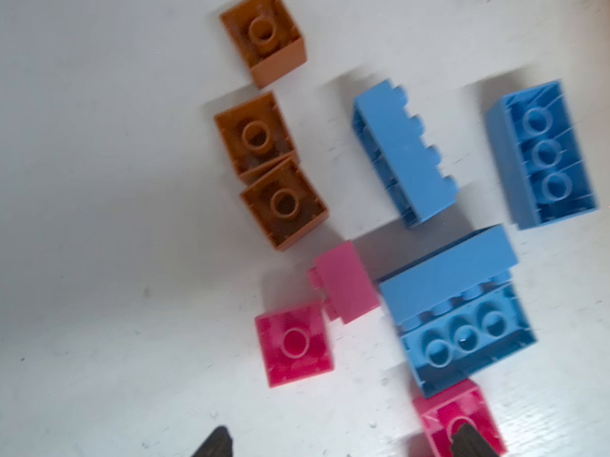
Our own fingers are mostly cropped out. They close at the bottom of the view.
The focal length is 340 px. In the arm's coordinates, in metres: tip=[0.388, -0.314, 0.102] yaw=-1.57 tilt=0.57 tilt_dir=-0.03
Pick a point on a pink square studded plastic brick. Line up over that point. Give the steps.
Pink square studded plastic brick: pixel (291, 331)
Where the gripper would land: (334, 366)
Error right in the image ≈ -0.022 m
Error up in the image ≈ 0.020 m
Image right, in the arm's axes = (cos(yaw), sin(yaw)) = (cos(-1.57), sin(-1.57)) = (0.001, -1.000)
Image up, in the arm's axes = (-sin(yaw), cos(yaw)) = (1.000, 0.001)
Move = error right * image right + error up * image up = -0.022 * (0.001, -1.000) + 0.020 * (1.000, 0.001) = (0.020, 0.022) m
New position = tip + move = (0.388, -0.314) + (0.020, 0.022) = (0.408, -0.292) m
Length of the move = sqrt(0.020^2 + 0.022^2) = 0.030 m
Lined up already (within 0.02 m)? 0.030 >= 0.02, so no
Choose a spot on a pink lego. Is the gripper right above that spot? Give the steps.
Pink lego: pixel (338, 274)
Where the gripper would land: (334, 366)
Error right in the image ≈ 0.001 m
Error up in the image ≈ 0.045 m
Image right, in the arm's axes = (cos(yaw), sin(yaw)) = (cos(-1.57), sin(-1.57)) = (0.001, -1.000)
Image up, in the arm's axes = (-sin(yaw), cos(yaw)) = (1.000, 0.001)
Move = error right * image right + error up * image up = 0.001 * (0.001, -1.000) + 0.045 * (1.000, 0.001) = (0.045, -0.001) m
New position = tip + move = (0.388, -0.314) + (0.045, -0.001) = (0.433, -0.315) m
Length of the move = sqrt(0.045^2 + (-0.001)^2) = 0.045 m
Lined up (within 0.02 m)? 0.045 >= 0.02, so no
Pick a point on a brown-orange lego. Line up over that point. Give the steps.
Brown-orange lego: pixel (268, 38)
Where the gripper would land: (334, 366)
Error right in the image ≈ -0.036 m
Error up in the image ≈ 0.162 m
Image right, in the arm's axes = (cos(yaw), sin(yaw)) = (cos(-1.57), sin(-1.57)) = (0.001, -1.000)
Image up, in the arm's axes = (-sin(yaw), cos(yaw)) = (1.000, 0.001)
Move = error right * image right + error up * image up = -0.036 * (0.001, -1.000) + 0.162 * (1.000, 0.001) = (0.162, 0.036) m
New position = tip + move = (0.388, -0.314) + (0.162, 0.036) = (0.550, -0.278) m
Length of the move = sqrt(0.162^2 + 0.036^2) = 0.166 m
Lined up already (within 0.02 m)? 0.166 >= 0.02, so no
